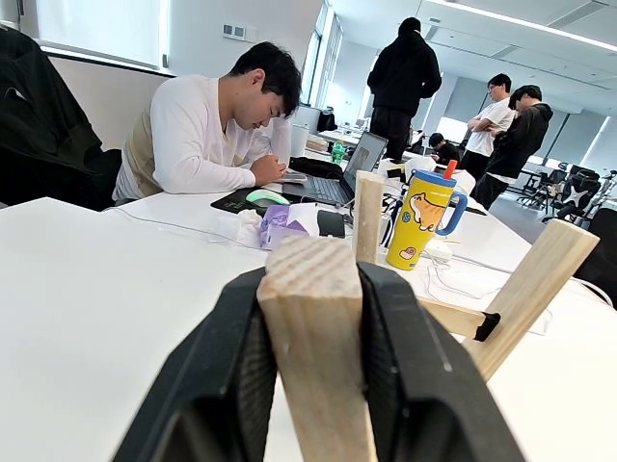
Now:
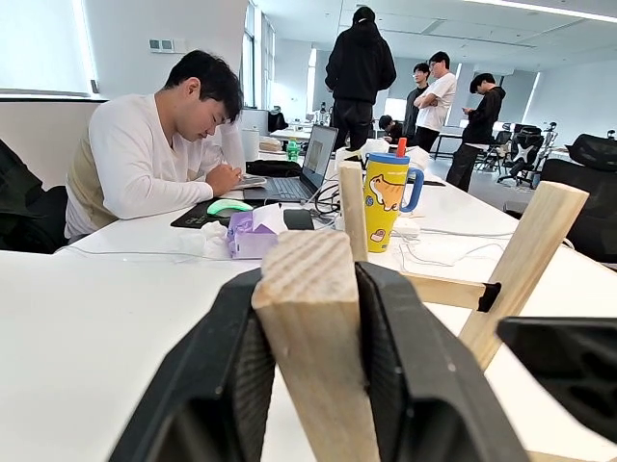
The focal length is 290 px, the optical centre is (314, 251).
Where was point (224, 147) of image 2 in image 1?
[273, 140]
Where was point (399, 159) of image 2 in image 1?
[445, 180]
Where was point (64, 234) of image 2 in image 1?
[111, 196]
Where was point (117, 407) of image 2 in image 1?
[133, 365]
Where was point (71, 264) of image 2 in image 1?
[117, 224]
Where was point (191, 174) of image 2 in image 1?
[237, 160]
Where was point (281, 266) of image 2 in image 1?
moved
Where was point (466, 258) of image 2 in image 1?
[494, 295]
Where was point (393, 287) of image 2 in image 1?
on the gripper
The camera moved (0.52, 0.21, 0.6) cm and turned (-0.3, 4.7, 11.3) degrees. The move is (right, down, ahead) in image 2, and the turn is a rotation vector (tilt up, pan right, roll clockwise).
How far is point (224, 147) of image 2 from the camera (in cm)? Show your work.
In image 1: (273, 140)
Lens distortion: small
Corrected for the turn = (273, 140) rotated by (0.3, -4.7, -11.3) degrees = (227, 149)
Shift in x = 227 - 224 = 3 px, too small to triangulate
Depth ≈ 100.7 cm
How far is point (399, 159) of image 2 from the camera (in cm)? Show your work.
In image 1: (445, 180)
Lens distortion: small
Corrected for the turn = (445, 180) rotated by (0.3, -4.7, -11.3) degrees = (402, 159)
Shift in x = 402 - 399 = 3 px, too small to triangulate
Depth ≈ 49.0 cm
